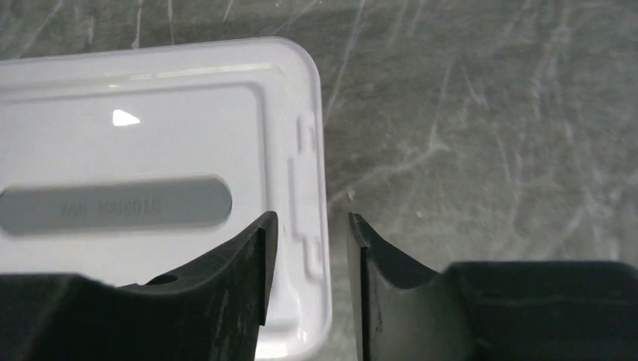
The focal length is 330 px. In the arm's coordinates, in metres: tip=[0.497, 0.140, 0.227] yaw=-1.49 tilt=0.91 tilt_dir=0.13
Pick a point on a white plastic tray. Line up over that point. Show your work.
White plastic tray: pixel (202, 109)
Spot straight below the gripper: (324, 211)
Gap right in the picture ≈ -0.078 m
Gap up in the picture ≈ 0.067 m
Picture right, in the arm's axes = (cos(yaw), sin(yaw)) = (cos(-1.49), sin(-1.49)) = (0.081, -0.997)
Picture up, in the arm's axes = (-sin(yaw), cos(yaw)) = (0.997, 0.081)
Move = gap right * picture right + gap up * picture up = -0.078 * (0.081, -0.997) + 0.067 * (0.997, 0.081) = (0.060, 0.083) m
New position = tip + move = (0.497, 0.140) + (0.060, 0.083) = (0.557, 0.223) m
Length of the move = sqrt(0.060^2 + 0.083^2) = 0.102 m
Lined up to begin with (within 0.02 m)? 0.102 >= 0.02, so no
